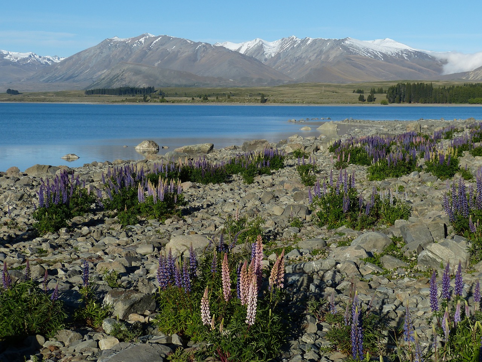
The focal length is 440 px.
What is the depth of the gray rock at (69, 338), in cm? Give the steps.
Edges: (55, 337), (82, 337)
True span ~ 33.8 cm
Span in pixels = 82 - 55 = 27 px
Distance from the camera = focal length * true span / span in pixels = 440 * 33.8 / 27 = 550.8 cm
